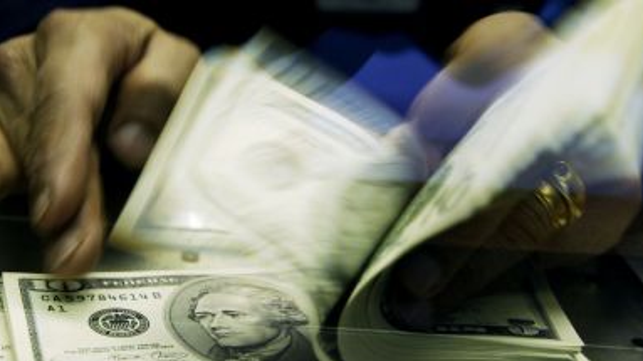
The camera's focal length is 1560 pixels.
1. How wide is the gold ring, for grasping purposes?
(1) 0.03 meters
(2) 0.02 meters
(2)
2. How far away from the viewer does the gold ring sit?
(1) 0.45 meters
(2) 0.79 meters
(3) 0.26 meters
(1)
